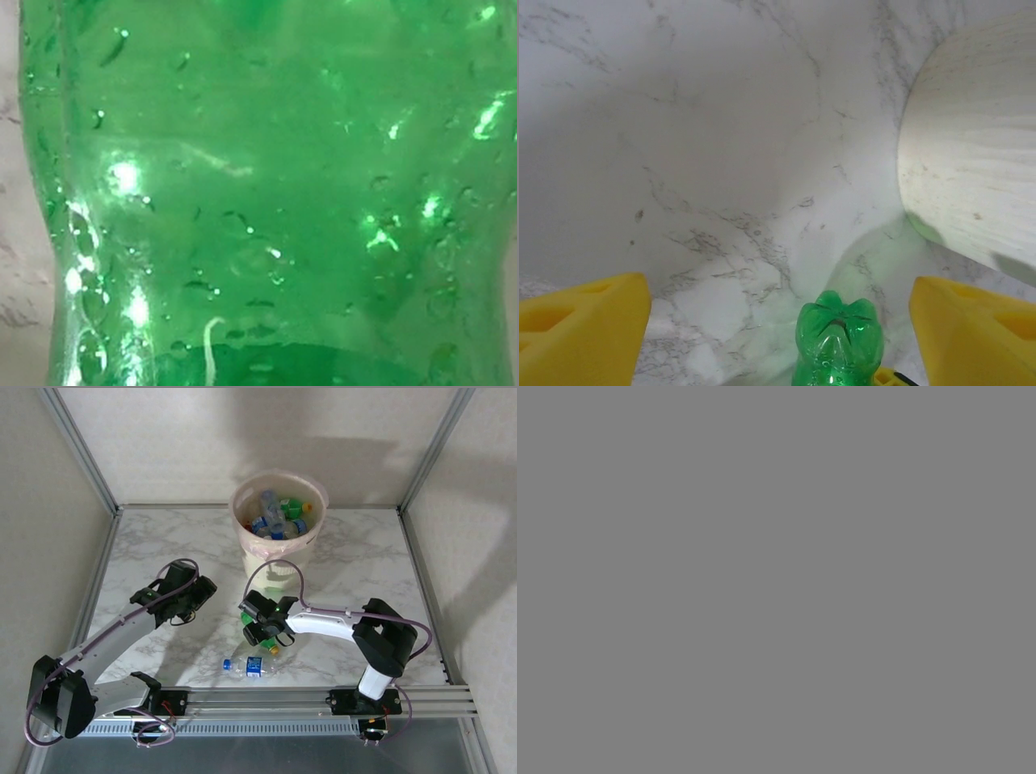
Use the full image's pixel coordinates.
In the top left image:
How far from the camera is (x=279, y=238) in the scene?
6.4cm

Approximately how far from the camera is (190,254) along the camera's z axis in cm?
6.4

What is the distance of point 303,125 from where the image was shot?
0.206 feet

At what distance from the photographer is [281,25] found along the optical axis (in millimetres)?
63

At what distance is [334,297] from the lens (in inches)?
2.52

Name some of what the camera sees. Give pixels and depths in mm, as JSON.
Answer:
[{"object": "translucent green plastic bottle", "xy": [283, 211], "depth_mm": 63}]

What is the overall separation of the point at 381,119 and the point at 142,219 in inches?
1.07

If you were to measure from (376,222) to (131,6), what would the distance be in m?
0.03

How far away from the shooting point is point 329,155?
6.3 centimetres

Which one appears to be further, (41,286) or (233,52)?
(41,286)

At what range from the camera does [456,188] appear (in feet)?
0.23

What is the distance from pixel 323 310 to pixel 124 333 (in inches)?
0.83

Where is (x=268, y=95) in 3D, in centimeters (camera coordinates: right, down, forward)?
(0.1, -1.0, 6.3)

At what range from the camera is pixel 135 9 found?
0.07 metres

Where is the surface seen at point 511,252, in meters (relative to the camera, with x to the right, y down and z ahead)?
(0.047, 0.011, 0.114)

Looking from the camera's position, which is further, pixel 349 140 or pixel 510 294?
pixel 510 294

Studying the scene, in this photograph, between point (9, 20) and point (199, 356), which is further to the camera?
point (9, 20)
